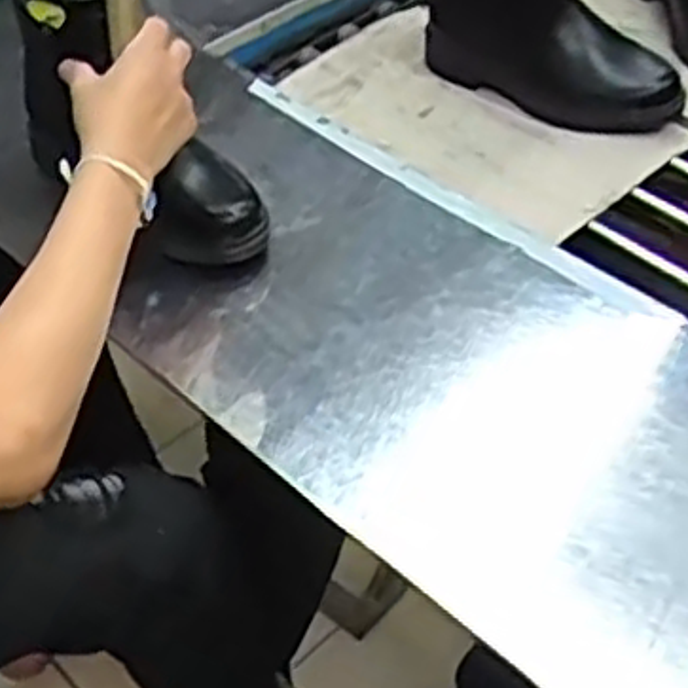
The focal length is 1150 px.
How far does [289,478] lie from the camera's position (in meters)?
0.72

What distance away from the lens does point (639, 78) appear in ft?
3.38

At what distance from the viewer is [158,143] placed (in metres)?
0.81

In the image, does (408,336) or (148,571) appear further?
(408,336)

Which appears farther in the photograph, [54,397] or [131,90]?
[131,90]

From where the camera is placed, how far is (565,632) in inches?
25.07

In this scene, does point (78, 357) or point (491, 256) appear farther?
point (491, 256)

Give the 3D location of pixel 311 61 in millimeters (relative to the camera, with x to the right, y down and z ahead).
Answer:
(-32, -278, 1143)

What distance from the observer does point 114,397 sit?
4.071 feet

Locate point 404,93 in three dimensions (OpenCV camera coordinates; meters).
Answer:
(0.057, -0.235, 1.093)

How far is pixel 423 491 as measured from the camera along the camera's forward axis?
71.5 cm

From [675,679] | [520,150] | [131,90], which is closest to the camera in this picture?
[675,679]

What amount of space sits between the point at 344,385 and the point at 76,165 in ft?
0.75

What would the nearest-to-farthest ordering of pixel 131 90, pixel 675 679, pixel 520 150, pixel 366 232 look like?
pixel 675 679
pixel 131 90
pixel 366 232
pixel 520 150

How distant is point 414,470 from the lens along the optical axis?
72.6cm

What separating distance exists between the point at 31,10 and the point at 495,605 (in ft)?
1.81

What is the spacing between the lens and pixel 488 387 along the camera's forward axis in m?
0.78

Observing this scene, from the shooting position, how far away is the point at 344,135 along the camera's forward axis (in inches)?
38.78

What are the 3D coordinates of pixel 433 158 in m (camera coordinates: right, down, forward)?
(0.082, -0.171, 1.069)

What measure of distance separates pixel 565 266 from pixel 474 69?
32.2 centimetres

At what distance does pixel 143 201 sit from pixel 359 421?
202 millimetres

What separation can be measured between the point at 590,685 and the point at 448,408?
21.7 centimetres

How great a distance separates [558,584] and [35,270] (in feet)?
1.15
